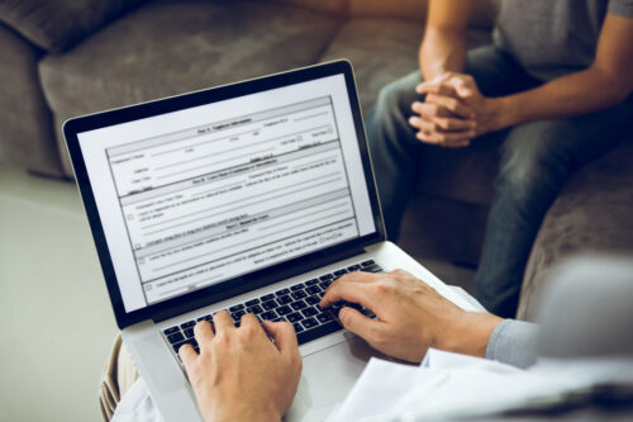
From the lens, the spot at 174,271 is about 99 cm away.
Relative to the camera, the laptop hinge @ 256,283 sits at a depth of 103 cm.
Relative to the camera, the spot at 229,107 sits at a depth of 100 cm.
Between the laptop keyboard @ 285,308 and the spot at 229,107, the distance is 24 cm.
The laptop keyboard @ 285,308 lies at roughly 100 cm from the camera.
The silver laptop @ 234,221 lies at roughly 102 cm from the camera.
